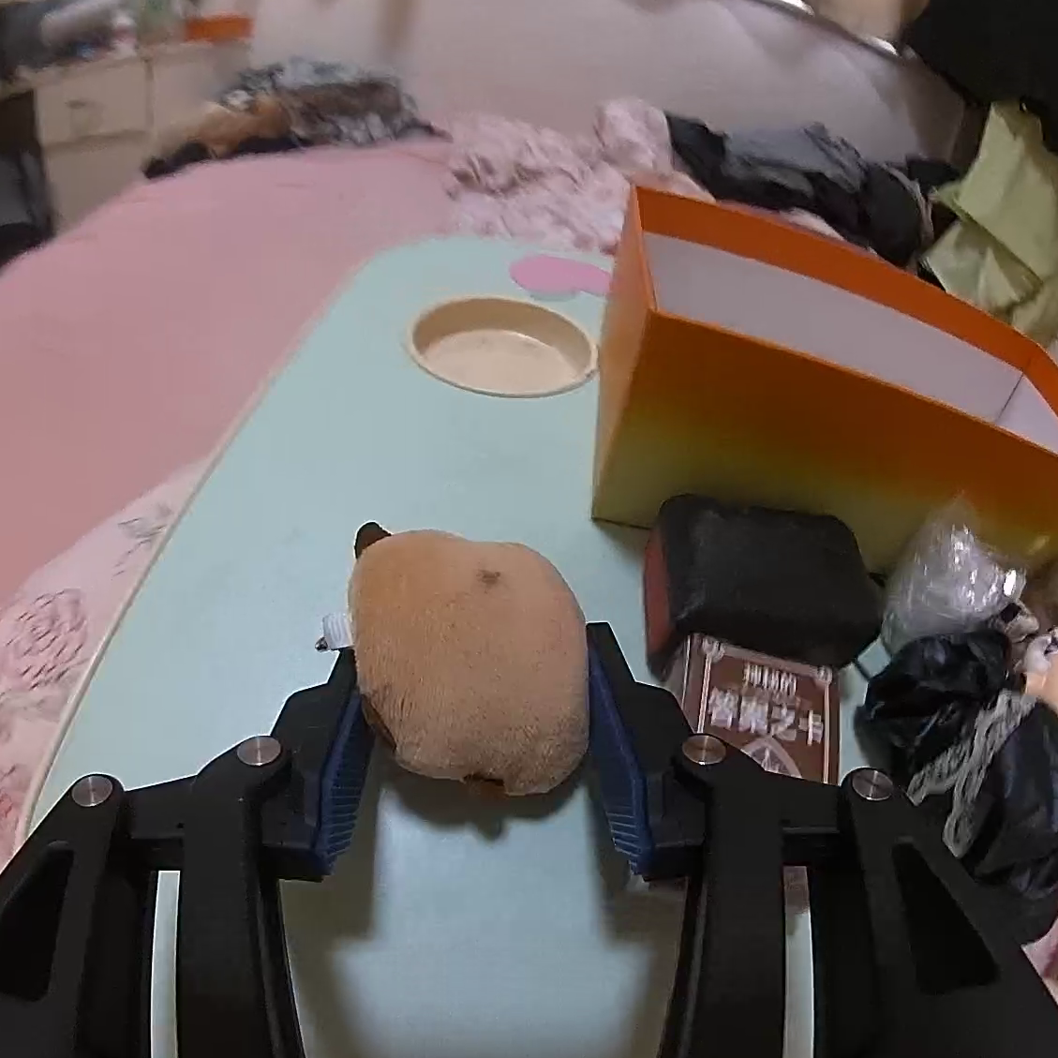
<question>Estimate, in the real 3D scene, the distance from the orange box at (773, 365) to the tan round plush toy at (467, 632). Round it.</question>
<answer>approximately 9 centimetres</answer>
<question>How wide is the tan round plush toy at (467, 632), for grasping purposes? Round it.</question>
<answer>approximately 4 centimetres</answer>
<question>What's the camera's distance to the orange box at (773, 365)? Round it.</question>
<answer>approximately 11 centimetres</answer>
